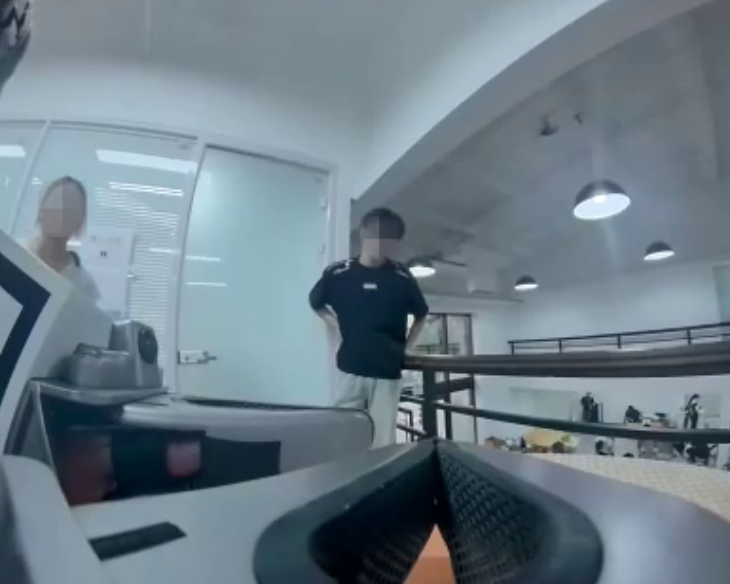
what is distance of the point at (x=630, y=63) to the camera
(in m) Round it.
About 1.3 m

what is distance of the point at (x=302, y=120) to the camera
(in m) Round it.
About 2.2 m

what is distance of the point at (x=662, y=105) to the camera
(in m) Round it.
About 1.4 m

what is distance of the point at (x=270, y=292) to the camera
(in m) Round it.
About 1.9 m

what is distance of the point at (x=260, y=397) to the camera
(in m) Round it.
About 1.7 m

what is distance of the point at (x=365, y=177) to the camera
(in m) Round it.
About 2.3 m

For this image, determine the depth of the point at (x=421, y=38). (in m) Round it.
About 1.7 m

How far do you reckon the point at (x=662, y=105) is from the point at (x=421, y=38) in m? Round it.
About 2.2 m

